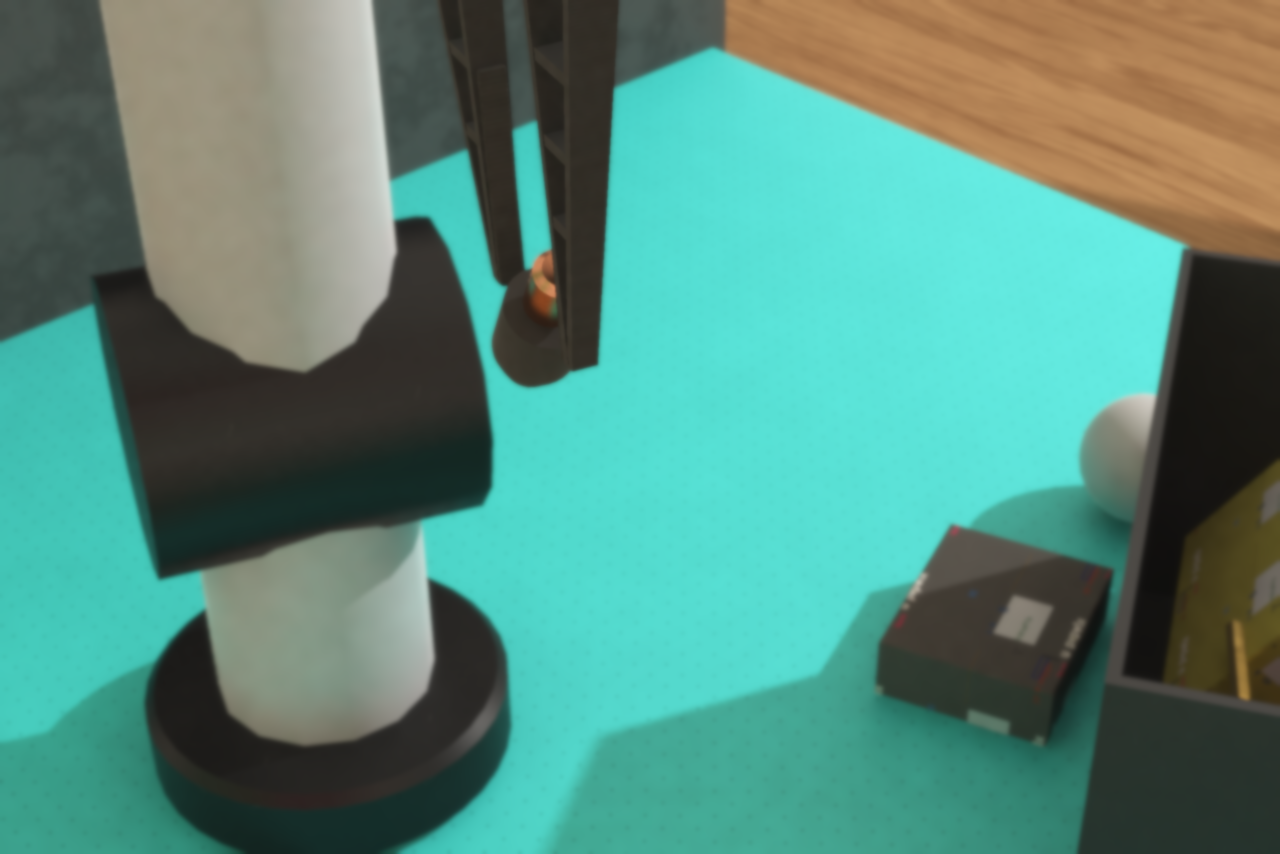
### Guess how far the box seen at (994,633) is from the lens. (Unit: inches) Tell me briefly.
Close to 31.7 inches.

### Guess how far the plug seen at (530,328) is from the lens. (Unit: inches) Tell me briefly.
Close to 13.6 inches.

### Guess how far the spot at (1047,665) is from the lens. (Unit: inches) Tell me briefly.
Close to 31.0 inches.

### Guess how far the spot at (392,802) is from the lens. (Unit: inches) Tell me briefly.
Close to 28.9 inches.

